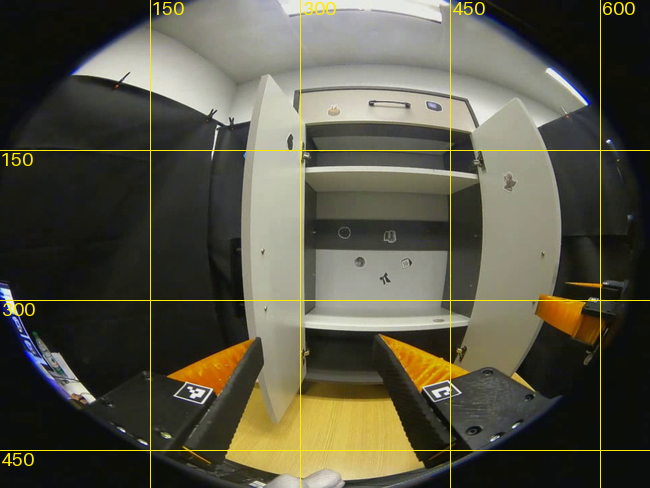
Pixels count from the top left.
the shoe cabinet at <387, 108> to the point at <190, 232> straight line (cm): 95.1
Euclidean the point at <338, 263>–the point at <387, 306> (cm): 26.7
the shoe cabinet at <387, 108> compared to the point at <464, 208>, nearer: shoe cabinet at <387, 108>
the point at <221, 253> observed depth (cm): 101.2
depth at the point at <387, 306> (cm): 76.8
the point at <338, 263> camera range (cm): 78.0
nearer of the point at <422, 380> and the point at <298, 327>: point at <422, 380>
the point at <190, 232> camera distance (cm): 86.1
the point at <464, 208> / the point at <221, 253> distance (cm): 107.2
